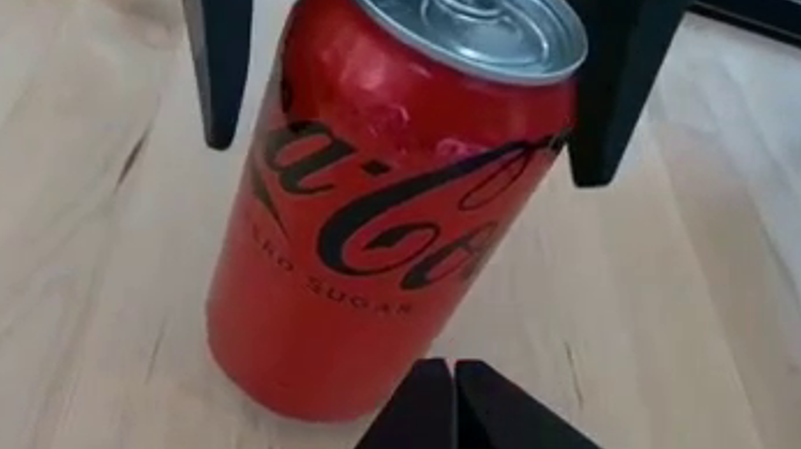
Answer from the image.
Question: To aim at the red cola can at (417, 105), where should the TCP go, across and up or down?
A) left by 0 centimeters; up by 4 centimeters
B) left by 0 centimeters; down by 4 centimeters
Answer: A)

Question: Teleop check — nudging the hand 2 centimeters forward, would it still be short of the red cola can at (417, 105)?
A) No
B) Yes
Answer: B)

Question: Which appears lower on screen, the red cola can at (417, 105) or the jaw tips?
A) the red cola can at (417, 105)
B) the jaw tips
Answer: B)

